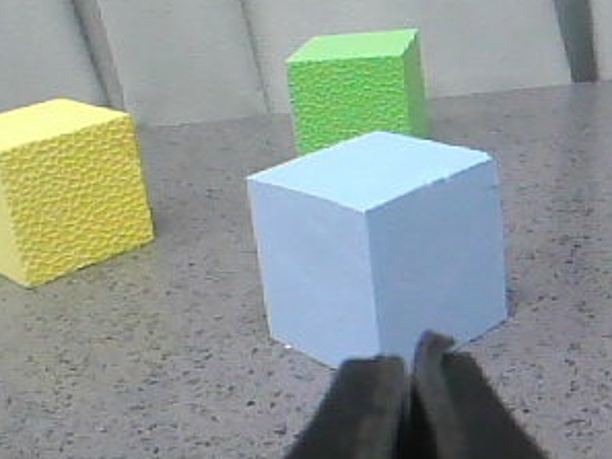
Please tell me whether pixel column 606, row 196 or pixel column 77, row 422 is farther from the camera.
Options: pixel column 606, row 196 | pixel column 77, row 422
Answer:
pixel column 606, row 196
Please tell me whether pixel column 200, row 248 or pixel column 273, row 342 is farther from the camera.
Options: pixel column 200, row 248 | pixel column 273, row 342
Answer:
pixel column 200, row 248
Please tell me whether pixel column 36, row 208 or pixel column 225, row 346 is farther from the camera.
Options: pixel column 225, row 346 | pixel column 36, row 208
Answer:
pixel column 36, row 208
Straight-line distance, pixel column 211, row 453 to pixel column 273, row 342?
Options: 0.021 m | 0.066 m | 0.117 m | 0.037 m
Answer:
0.066 m
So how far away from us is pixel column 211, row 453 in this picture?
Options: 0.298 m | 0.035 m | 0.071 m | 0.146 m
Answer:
0.298 m
